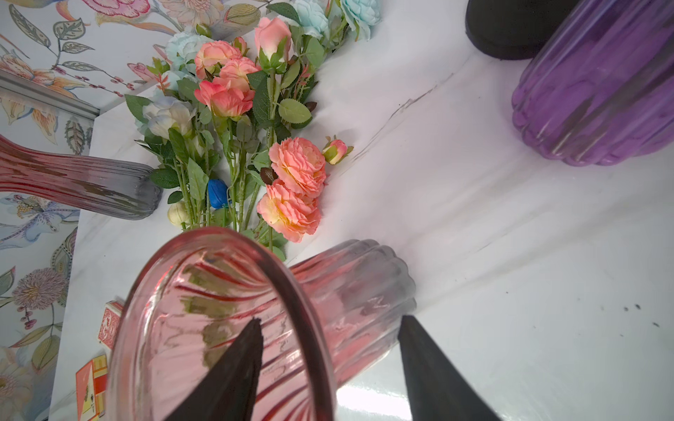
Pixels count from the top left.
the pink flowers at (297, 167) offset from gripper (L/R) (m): left 0.04
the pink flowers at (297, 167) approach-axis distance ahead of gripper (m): 0.19
